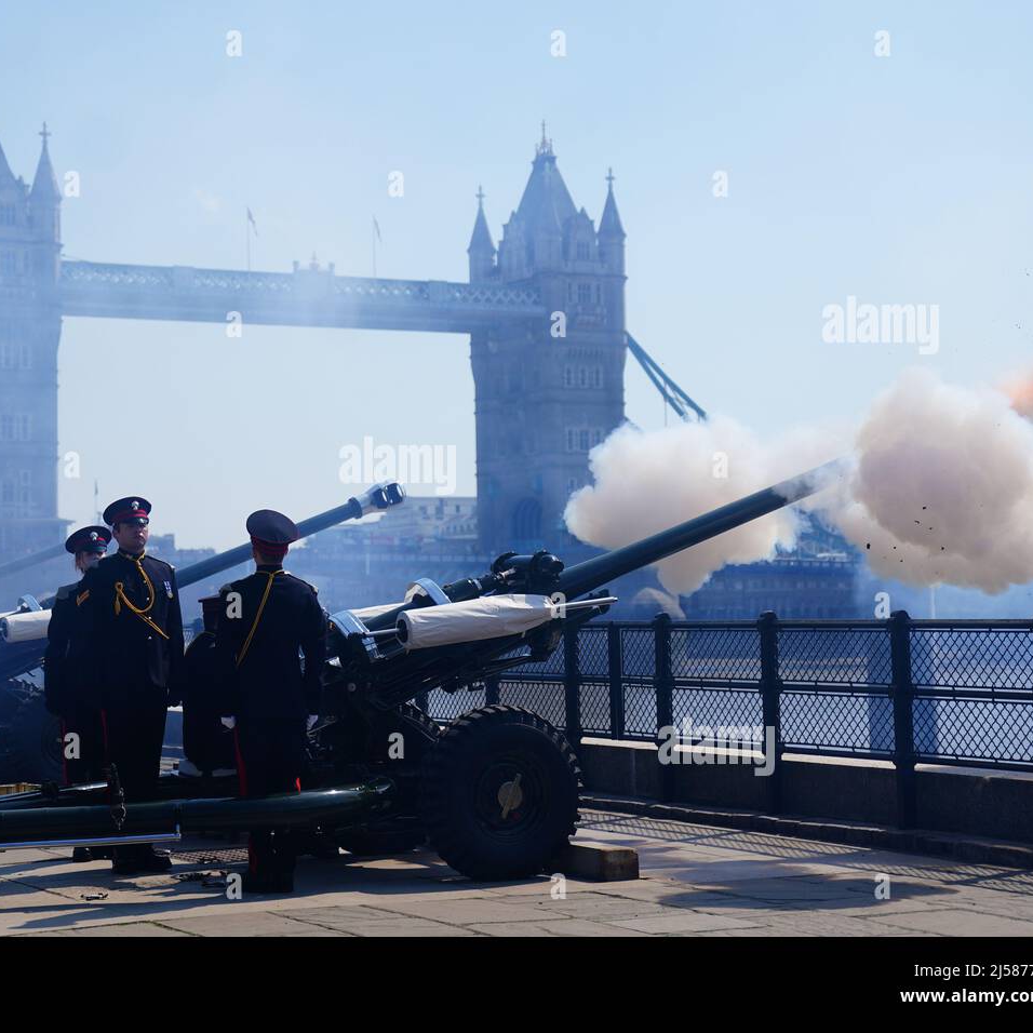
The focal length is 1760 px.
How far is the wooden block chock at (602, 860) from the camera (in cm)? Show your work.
Edges: (554, 865), (640, 869)
Real size ≈ 37.3 cm
Apparent size = √((640 − 554)² + (869 − 865)²) = 86 px
Distance = focal length × real size / apparent size = 1760 × 37.3 / 86 = 763.3 cm
